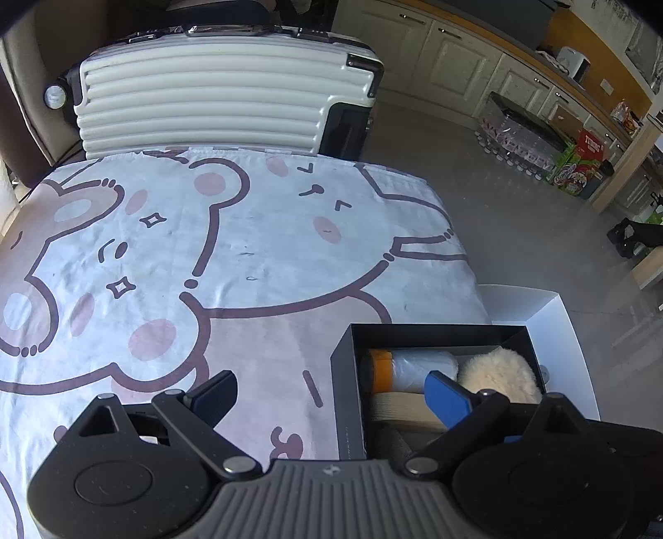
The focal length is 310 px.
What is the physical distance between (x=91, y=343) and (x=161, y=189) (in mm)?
217

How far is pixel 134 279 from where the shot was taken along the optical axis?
0.886 feet

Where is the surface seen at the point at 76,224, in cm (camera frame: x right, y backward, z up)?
(-32.3, -28.7, 10.1)

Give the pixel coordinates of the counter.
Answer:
(248, 248)

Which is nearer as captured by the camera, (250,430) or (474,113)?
(250,430)

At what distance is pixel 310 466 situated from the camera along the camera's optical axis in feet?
0.20

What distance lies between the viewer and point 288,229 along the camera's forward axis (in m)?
0.32

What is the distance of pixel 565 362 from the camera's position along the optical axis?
0.37 metres

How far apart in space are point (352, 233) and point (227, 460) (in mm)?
299

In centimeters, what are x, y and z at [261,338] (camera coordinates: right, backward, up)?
(-5.7, -25.1, -2.9)

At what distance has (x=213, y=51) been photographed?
12.04 inches

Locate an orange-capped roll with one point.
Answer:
(410, 368)

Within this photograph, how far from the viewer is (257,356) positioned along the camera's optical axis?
243 millimetres

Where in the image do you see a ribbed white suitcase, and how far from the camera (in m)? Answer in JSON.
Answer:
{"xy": [216, 95], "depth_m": 0.370}

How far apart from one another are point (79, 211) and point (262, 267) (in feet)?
0.92

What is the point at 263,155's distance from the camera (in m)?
0.38

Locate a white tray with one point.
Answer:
[568,324]

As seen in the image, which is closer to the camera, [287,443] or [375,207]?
[287,443]

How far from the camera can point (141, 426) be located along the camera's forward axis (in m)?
0.08

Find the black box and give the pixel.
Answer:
(343,373)

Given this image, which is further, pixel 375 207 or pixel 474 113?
pixel 474 113
